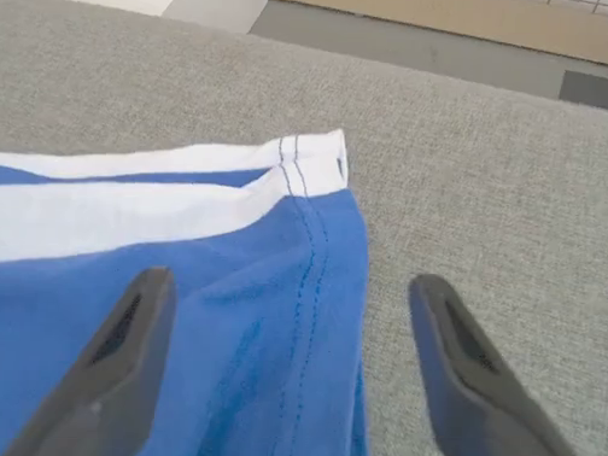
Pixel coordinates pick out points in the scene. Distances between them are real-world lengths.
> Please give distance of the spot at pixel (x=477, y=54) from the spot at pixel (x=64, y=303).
roughly 696 mm
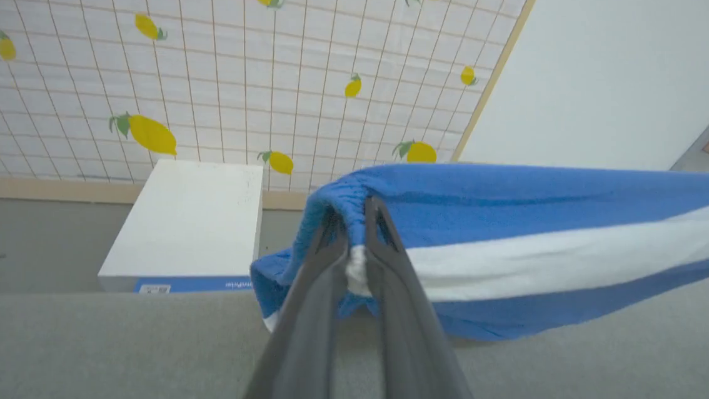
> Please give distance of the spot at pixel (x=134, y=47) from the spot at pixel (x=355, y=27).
roughly 379 mm
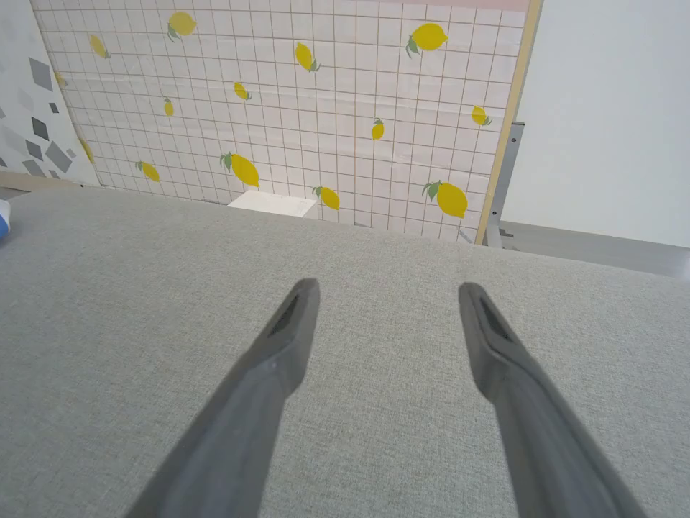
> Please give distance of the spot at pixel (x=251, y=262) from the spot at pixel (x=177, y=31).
roughly 818 mm
